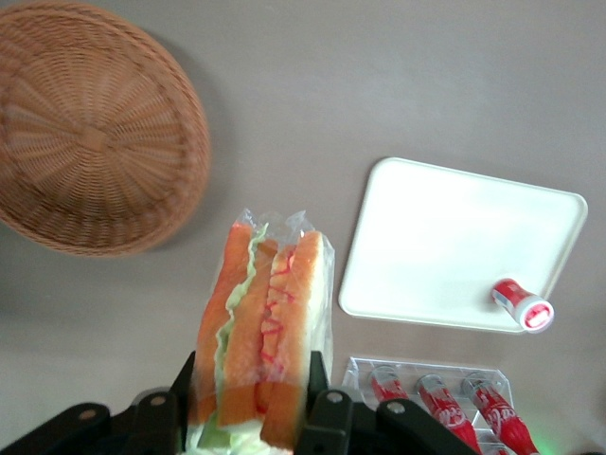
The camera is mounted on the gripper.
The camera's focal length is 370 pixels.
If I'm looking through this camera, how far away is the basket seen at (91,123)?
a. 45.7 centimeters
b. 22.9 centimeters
a.
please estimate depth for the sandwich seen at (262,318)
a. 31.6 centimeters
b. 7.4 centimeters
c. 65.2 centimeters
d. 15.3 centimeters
d.
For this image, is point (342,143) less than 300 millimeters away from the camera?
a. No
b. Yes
a.
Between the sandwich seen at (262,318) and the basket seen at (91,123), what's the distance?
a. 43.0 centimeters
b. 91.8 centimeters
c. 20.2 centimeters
a.
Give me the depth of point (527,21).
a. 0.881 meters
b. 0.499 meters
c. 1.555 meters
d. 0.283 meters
b.
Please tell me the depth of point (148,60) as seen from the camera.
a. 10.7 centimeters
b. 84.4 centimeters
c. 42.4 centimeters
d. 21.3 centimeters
c.
